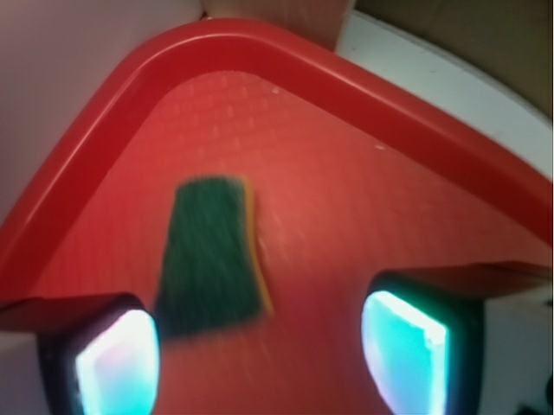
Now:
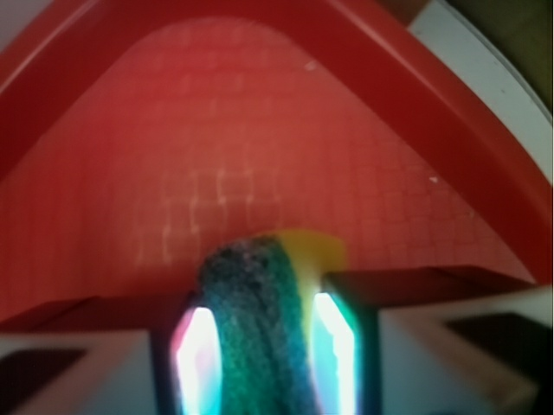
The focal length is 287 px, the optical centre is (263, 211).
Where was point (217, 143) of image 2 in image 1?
[221, 153]
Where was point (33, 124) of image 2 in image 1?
[103, 162]
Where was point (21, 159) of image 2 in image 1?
[98, 185]
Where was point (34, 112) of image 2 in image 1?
[103, 154]
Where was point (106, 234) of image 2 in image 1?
[158, 223]
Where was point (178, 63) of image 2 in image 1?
[189, 107]
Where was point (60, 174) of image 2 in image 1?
[124, 190]
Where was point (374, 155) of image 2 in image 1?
[331, 140]
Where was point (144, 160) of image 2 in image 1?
[176, 172]
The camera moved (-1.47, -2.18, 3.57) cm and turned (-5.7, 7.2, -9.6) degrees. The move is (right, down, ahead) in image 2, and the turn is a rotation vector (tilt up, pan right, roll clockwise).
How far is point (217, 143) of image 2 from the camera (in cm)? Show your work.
In image 1: (221, 153)
Lens distortion: small
With the camera's turn undone = (221, 153) rotated by (5.7, -7.2, 9.6) degrees = (195, 111)
Disparity in y = 111 - 143 = -32 px
Pixels from centre = 111 - 211 = -100 px
Depth = (focal length · move down - pixels from centre · move ahead) / disparity = (287 · (-2.18) - (-100) · 3.57) / (-32) = (-625.66 - (-357)) / (-32) = -268.66 / (-32) = 8.4 cm
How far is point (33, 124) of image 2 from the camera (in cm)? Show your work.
In image 1: (103, 162)
Lens distortion: too large to triangulate
Estimated depth ≈ 7.5 cm
